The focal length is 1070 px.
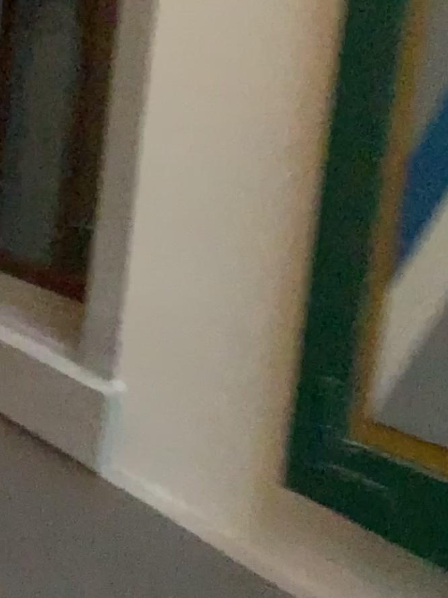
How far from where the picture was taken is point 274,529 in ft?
5.47

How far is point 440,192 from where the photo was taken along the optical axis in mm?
1301

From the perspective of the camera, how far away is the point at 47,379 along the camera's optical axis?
216 centimetres

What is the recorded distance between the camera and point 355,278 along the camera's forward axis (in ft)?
4.97

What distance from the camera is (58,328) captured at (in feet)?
7.95

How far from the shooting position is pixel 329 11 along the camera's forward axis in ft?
5.14

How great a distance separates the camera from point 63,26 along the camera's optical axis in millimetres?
2933

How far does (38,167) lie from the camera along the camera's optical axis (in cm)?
295

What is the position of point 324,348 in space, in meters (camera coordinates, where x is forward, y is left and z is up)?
(1.59, -0.15, -0.07)

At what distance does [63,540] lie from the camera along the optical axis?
2130mm

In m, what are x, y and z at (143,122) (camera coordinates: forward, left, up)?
(1.95, 0.15, 0.32)

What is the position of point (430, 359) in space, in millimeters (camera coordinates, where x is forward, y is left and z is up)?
(1317, -252, -73)
